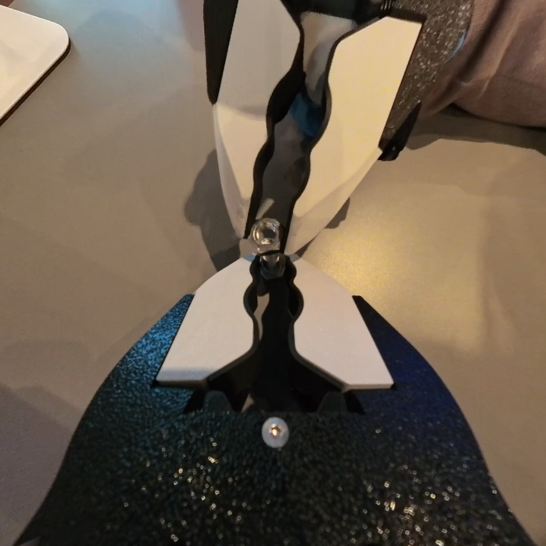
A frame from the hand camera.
| lens-to-point x=490, y=142 distance (cm) | 17.8 |
| distance from camera to point x=120, y=10 (cm) | 22.0 |
| sensor-to-point x=478, y=354 distance (cm) | 13.7 |
| the dark nut at x=270, y=267 distance to camera (cm) | 12.9 |
| point x=477, y=120 depth (cm) | 18.4 |
